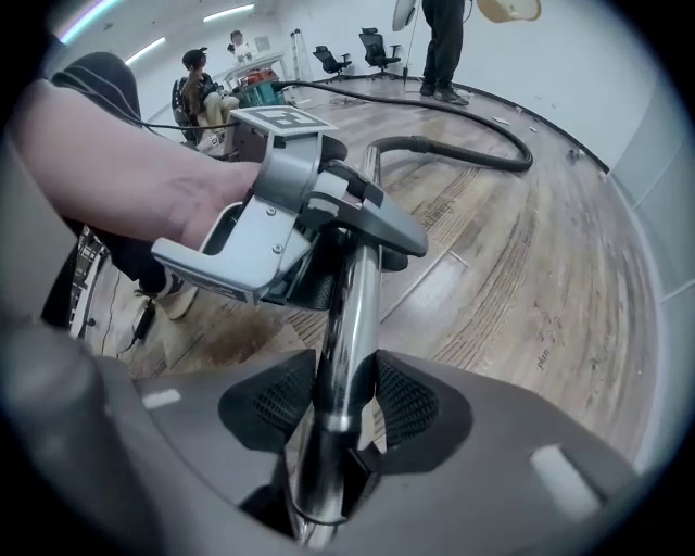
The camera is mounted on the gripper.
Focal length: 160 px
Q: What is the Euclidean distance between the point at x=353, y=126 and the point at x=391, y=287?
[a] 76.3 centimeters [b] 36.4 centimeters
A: [a]
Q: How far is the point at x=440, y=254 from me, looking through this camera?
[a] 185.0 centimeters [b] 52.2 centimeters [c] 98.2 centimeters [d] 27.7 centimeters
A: [d]
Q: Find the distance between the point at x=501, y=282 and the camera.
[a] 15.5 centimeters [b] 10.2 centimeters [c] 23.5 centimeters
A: [c]
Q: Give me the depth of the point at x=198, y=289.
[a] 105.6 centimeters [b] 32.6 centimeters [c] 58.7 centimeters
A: [b]
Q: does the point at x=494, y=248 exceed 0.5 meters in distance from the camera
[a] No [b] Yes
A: [a]
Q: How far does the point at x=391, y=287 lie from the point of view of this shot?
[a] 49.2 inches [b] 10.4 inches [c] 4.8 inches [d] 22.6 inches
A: [b]
